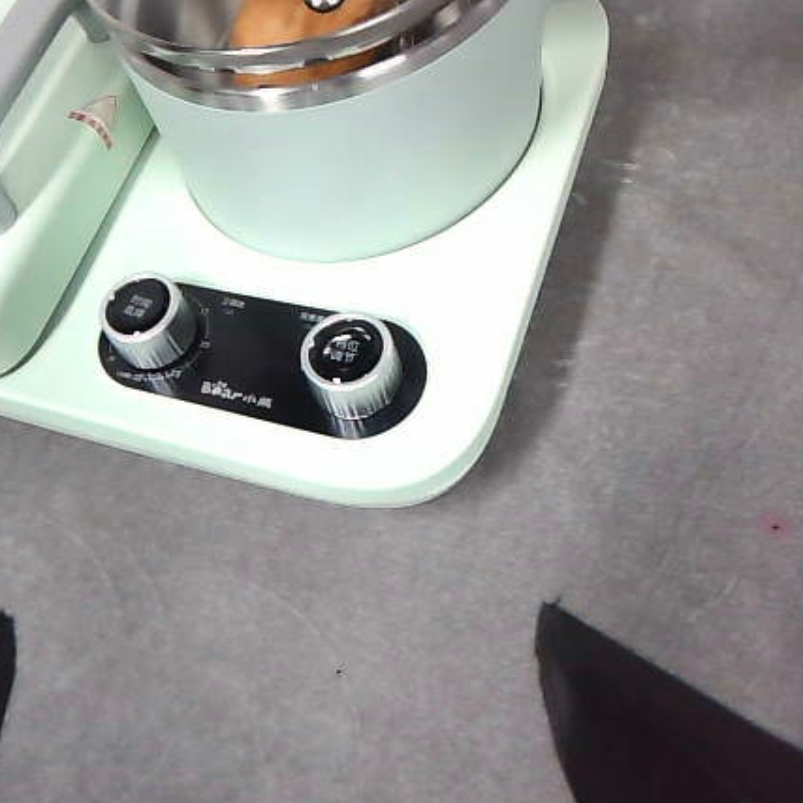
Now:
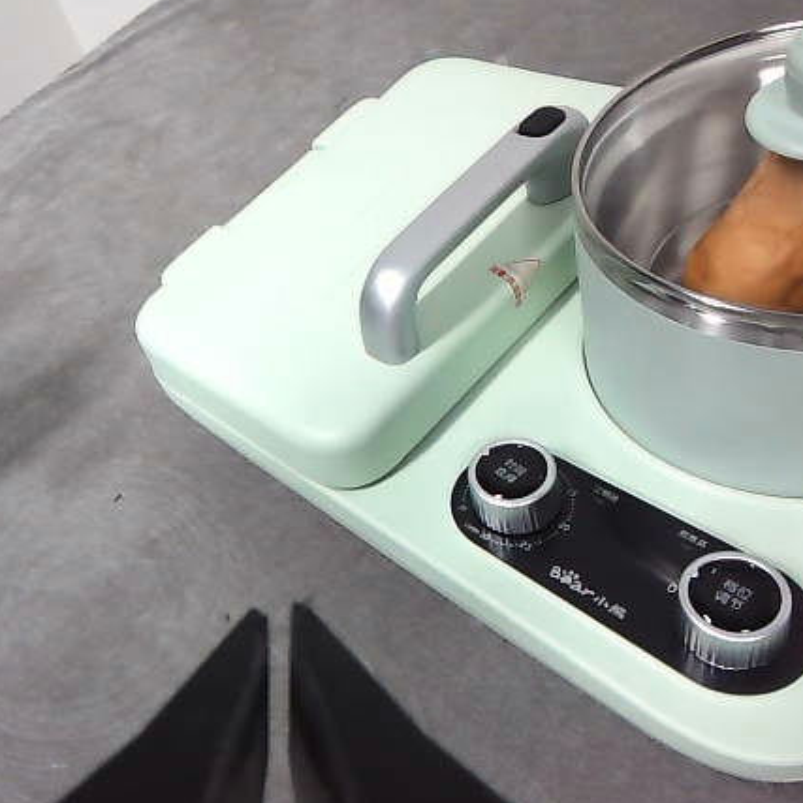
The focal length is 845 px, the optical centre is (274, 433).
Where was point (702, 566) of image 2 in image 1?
[315, 336]
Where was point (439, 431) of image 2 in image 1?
[73, 294]
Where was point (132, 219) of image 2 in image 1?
out of view
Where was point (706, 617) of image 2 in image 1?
[331, 378]
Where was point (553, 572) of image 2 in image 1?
[204, 388]
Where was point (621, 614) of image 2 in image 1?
[268, 403]
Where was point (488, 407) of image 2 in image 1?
[113, 253]
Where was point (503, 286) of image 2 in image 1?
[86, 130]
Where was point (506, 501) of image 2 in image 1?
[142, 335]
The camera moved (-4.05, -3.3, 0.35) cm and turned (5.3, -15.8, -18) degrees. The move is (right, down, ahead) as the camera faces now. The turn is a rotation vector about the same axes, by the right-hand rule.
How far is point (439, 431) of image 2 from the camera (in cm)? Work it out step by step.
Match in image 1: (73, 294)
Lens distortion: small
Corrected for the turn = (73, 294) rotated by (-5.3, 15.8, 18) degrees = (346, 357)
Shift in x = 346 − 439 = -93 px
Pixels from centre = 346 − 274 = 72 px
Depth = (focal length × move right − pixels from centre × move ahead) ÷ shift = (845 × (-4.05) − 72 × 0.35) ÷ (-93) = (-3422.25 − 25.2) ÷ (-93) = -3447.45 ÷ (-93) = 37.1 cm
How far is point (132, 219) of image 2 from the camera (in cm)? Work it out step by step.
Match in image 1: out of view, so can't triangulate
Depth ≈ 66.6 cm
